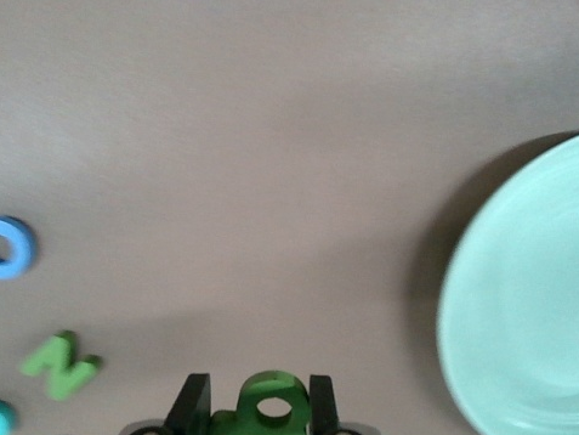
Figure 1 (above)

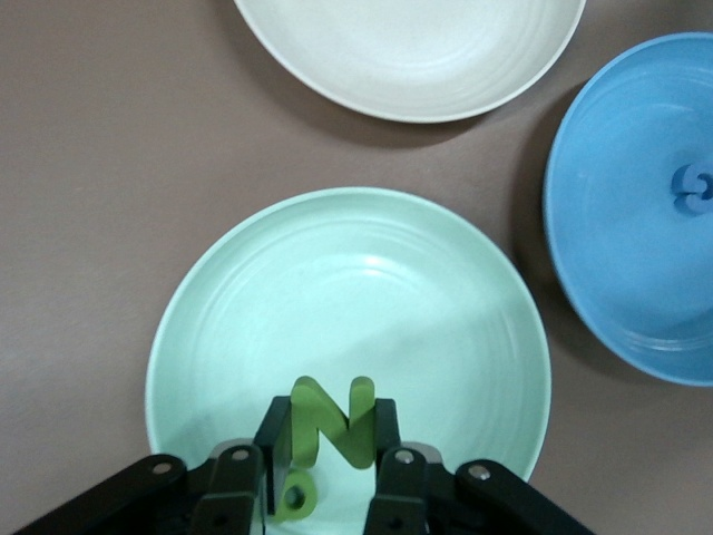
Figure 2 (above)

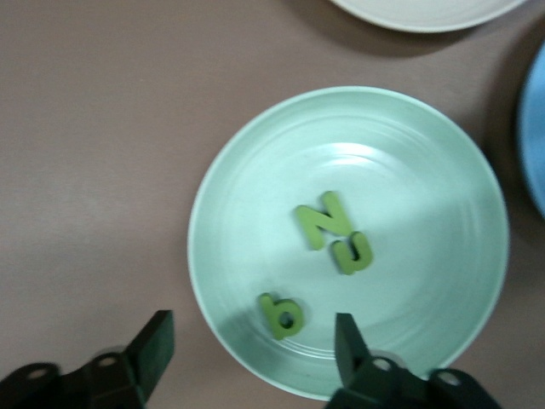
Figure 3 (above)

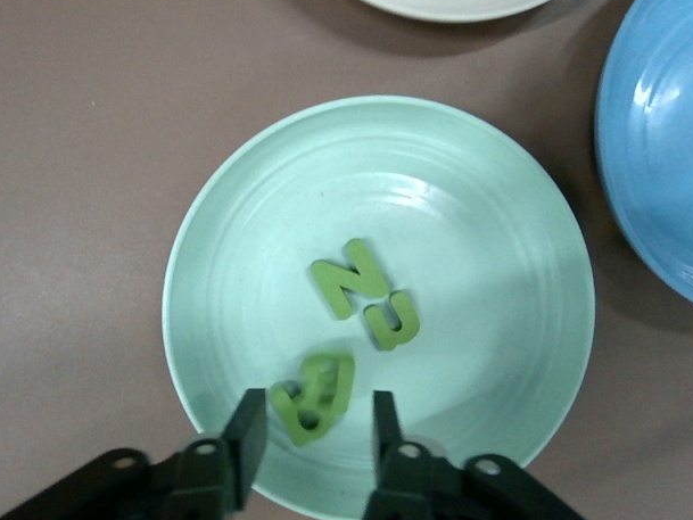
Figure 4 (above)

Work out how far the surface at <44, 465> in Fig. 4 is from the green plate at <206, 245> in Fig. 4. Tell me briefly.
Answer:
That's roughly 0.145 metres.
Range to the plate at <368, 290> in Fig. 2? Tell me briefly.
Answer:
The plate at <368, 290> in Fig. 2 sits about 0.232 metres away.
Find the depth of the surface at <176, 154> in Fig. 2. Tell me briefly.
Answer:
About 0.224 metres from the camera.
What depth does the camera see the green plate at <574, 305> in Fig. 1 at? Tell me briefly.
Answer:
Roughly 0.270 metres from the viewpoint.
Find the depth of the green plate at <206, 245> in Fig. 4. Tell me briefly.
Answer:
That's 0.200 metres.
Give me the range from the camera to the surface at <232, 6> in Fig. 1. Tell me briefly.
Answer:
Roughly 0.236 metres from the viewpoint.
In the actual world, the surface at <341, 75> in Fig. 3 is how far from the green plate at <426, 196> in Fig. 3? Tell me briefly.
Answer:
Looks like 0.097 metres.
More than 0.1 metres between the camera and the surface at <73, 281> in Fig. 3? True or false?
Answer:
true
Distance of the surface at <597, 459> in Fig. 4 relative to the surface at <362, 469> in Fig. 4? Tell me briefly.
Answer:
Straight line: 0.131 metres.
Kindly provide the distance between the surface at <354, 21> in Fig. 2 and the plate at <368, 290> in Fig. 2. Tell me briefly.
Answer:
Estimated: 0.148 metres.
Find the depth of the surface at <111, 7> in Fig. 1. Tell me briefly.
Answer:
About 0.233 metres.
